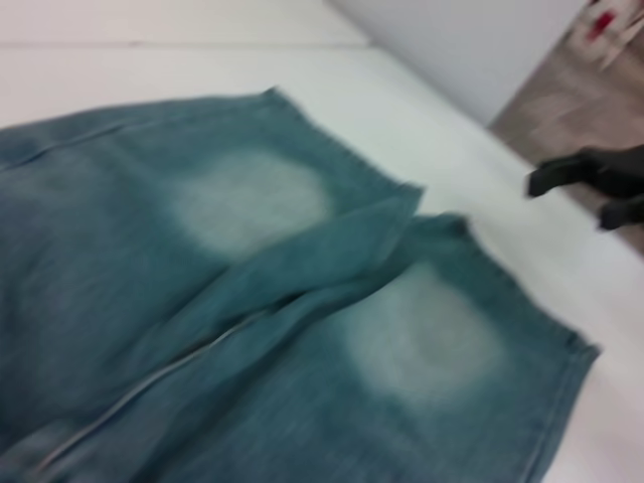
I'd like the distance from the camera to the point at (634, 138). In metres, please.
4.322 m
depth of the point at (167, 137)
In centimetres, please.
43.2 cm
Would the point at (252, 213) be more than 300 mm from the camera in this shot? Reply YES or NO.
YES
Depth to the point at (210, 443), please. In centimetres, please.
26.5 cm
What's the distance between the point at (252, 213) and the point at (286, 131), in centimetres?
14.2 cm
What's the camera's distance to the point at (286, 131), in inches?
21.1 in
